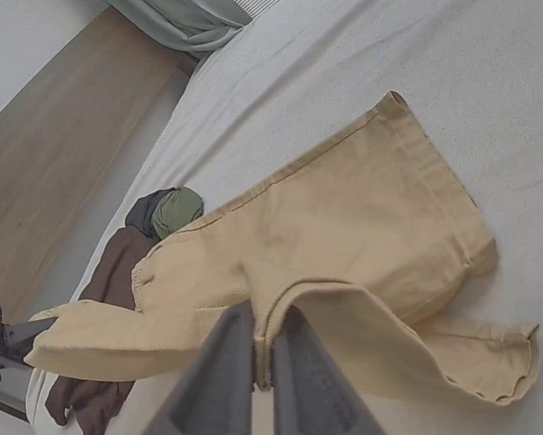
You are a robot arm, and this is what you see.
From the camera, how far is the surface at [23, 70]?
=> 35.5 inches
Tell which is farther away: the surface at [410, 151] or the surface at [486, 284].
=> the surface at [410, 151]
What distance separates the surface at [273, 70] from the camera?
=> 26.7 inches
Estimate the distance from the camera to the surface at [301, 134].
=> 18.6 inches
